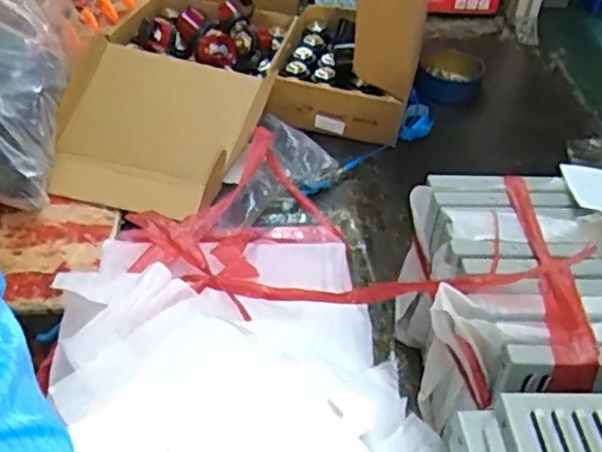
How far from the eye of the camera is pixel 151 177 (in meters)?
0.811

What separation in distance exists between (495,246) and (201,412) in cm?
26.8

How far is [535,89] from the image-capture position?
1086mm

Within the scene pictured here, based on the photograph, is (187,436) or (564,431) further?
(187,436)

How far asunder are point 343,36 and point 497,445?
752mm

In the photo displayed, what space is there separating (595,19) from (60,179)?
112.3cm

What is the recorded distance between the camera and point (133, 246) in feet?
2.266

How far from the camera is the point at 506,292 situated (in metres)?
0.500

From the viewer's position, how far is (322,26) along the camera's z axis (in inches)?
41.87

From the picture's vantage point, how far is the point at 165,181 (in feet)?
2.638

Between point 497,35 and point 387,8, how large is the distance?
21.02 inches

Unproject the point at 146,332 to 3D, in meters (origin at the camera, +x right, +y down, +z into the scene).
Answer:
(-0.131, 0.090, 0.554)

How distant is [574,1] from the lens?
136.9cm

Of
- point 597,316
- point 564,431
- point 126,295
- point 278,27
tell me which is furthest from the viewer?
point 278,27

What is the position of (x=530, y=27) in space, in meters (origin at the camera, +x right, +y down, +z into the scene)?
(0.427, -0.372, 1.221)

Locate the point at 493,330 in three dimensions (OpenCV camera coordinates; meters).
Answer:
(0.134, 0.072, 0.469)

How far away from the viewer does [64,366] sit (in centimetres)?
51.5

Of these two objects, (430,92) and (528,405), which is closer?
(528,405)

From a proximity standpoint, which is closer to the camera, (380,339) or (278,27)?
(380,339)

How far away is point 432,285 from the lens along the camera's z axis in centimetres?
52.8

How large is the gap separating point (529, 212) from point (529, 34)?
797 mm

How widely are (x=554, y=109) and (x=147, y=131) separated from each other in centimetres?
63.5

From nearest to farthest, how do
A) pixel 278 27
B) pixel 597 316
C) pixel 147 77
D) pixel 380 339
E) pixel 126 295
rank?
pixel 597 316, pixel 126 295, pixel 380 339, pixel 147 77, pixel 278 27
